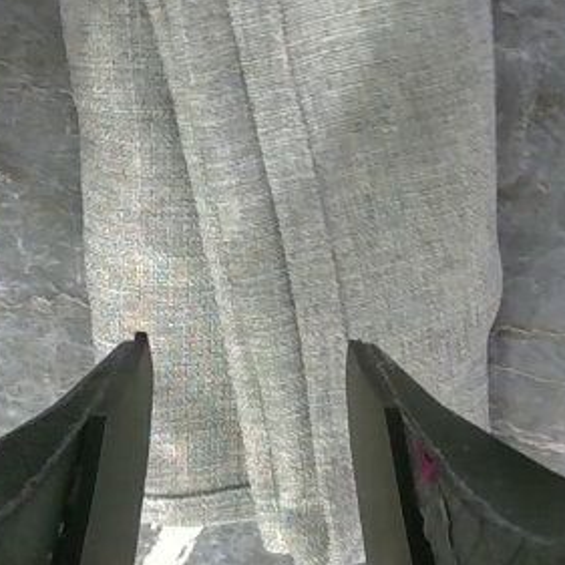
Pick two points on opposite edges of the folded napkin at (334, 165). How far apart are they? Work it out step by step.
Physical size ≈ 9.5 cm
Endpoints: (82, 177), (496, 158)
Apparent size = √((496 − 82)² + (177 − 158)²) = 414 px
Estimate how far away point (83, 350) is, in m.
0.22
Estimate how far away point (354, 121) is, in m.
0.17
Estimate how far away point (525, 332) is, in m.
0.21
